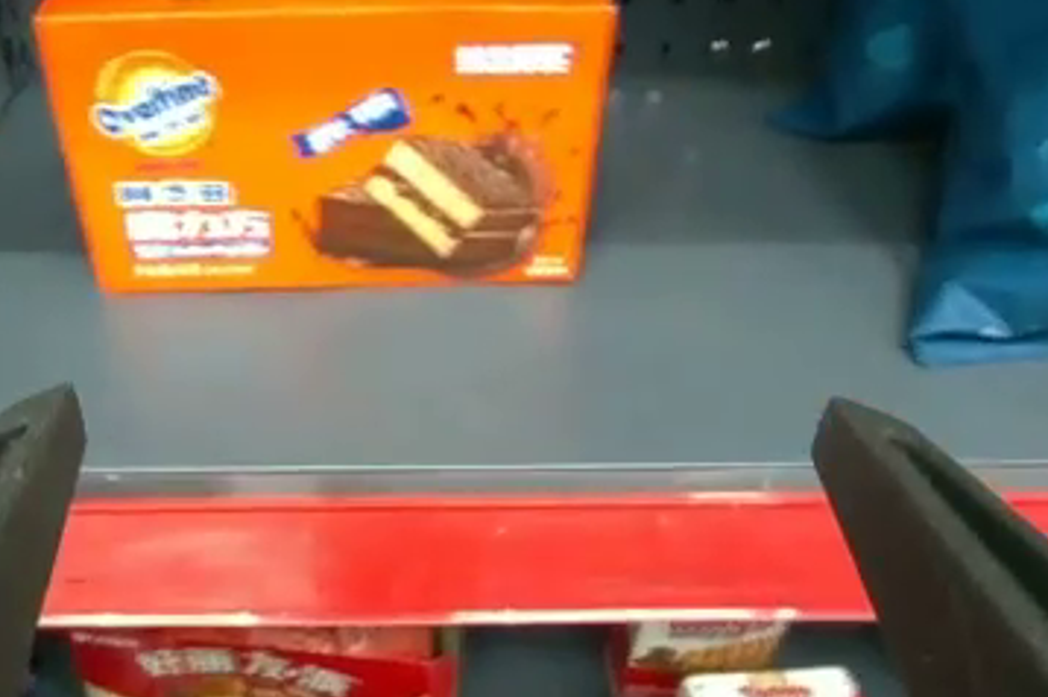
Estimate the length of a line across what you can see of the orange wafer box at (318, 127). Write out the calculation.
Actual span: about 17.9 cm
Endpoints: (61, 131), (599, 124)
Apparent span = sqrt((599 - 61)^2 + (131 - 124)^2) = 538 px
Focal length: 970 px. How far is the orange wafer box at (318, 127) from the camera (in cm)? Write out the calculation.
Depth = focal length * actual span / apparent span = 970 * 17.9 / 538 = 32.3 cm
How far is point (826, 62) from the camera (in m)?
0.472
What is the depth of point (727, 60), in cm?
50.5
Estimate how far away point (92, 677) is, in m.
0.639
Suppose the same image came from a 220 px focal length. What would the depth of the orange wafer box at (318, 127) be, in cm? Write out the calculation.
Depth = focal length * actual span / apparent span = 220 * 17.9 / 538 = 7.3 cm
